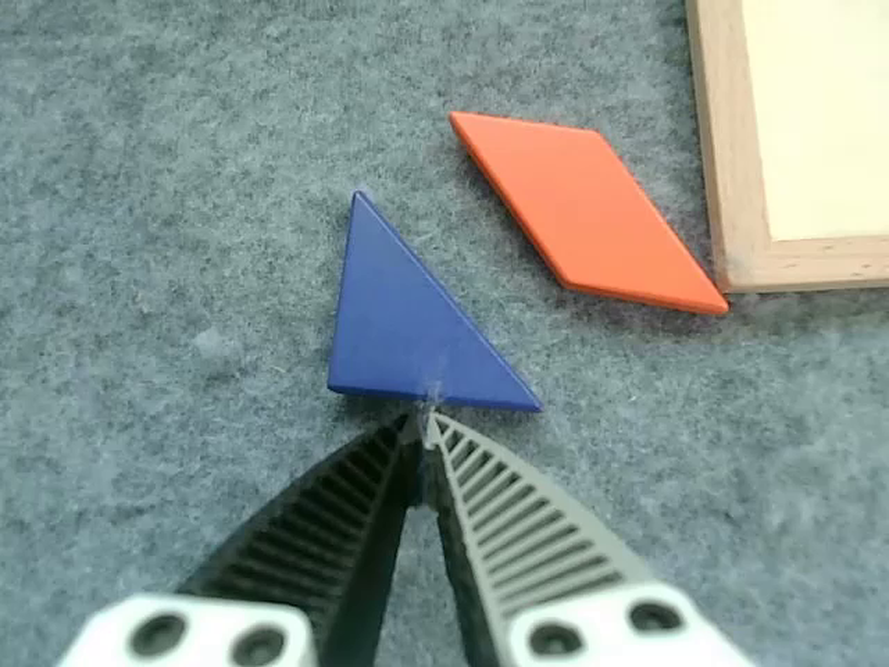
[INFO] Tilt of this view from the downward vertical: 11°
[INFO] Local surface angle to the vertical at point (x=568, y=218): 88°
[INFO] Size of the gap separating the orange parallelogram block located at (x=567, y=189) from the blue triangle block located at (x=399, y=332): 2 cm
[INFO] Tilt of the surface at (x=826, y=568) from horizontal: 0°
